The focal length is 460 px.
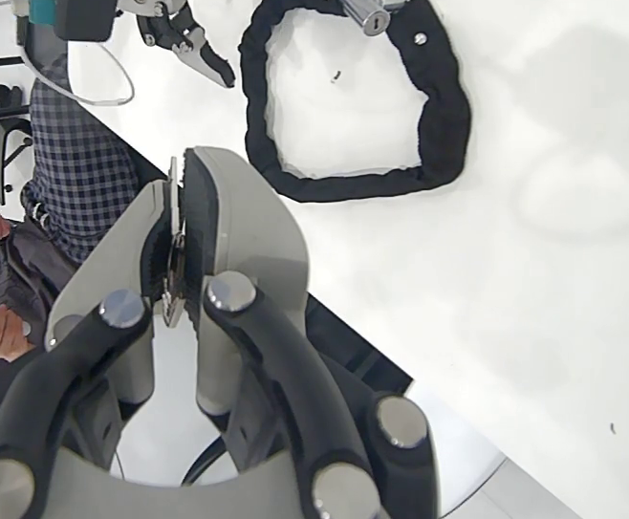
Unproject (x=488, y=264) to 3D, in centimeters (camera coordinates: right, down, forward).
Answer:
(12.0, 0.3, 36.9)

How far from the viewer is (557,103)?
0.302 metres

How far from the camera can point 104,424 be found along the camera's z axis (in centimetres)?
8.0

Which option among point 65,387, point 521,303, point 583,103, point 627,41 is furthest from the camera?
point 521,303

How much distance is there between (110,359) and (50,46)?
1326mm

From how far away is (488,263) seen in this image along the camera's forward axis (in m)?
0.368

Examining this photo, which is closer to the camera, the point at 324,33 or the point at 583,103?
the point at 583,103

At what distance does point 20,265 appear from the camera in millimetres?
834

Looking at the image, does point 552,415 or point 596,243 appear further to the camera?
point 552,415

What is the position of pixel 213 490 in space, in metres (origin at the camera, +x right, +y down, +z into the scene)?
(-0.014, 0.031, 0.064)

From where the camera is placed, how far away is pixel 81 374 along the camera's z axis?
0.070 m

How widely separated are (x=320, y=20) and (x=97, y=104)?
0.400 m

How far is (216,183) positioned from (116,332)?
36 millimetres

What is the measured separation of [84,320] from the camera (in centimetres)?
7.8

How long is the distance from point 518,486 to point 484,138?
107.5cm

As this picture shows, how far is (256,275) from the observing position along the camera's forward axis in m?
0.093

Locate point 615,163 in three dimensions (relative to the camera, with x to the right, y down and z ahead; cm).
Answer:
(17.1, -5.5, 29.9)

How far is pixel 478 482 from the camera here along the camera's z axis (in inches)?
32.90

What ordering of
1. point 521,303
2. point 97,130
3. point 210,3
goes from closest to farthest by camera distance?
point 521,303 < point 210,3 < point 97,130

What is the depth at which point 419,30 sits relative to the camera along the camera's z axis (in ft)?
1.038

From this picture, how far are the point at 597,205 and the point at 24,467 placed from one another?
33.4cm

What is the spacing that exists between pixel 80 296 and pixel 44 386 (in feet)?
0.081

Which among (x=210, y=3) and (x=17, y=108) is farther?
(x=17, y=108)
